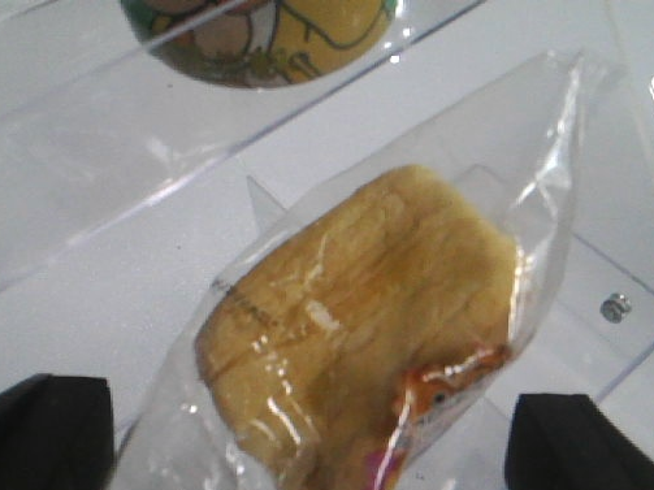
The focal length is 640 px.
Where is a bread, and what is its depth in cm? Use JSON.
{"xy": [384, 299], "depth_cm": 13.3}
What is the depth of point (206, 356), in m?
0.136
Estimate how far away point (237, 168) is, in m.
0.388
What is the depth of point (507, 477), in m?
0.112
